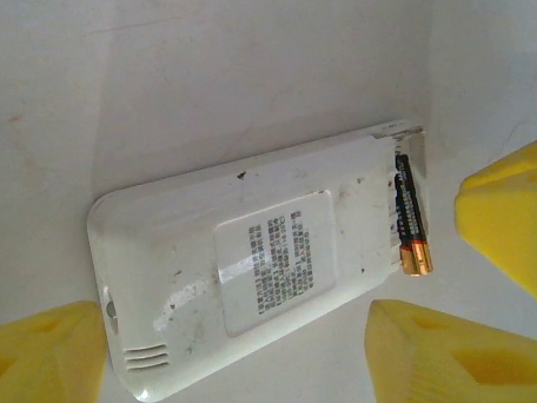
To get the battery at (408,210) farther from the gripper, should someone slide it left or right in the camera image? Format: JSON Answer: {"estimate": "right"}
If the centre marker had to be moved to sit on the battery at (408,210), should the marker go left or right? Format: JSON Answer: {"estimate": "right"}
